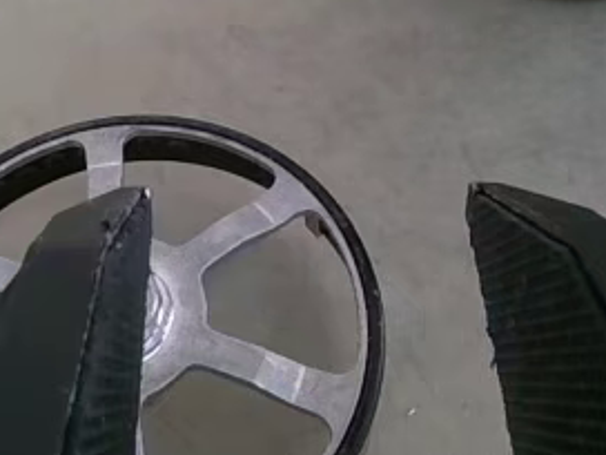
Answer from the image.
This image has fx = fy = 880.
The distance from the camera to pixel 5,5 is 21 centimeters.
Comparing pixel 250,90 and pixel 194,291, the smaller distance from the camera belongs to pixel 194,291.
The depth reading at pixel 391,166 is 19 centimeters.
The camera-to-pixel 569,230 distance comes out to 8 centimeters.
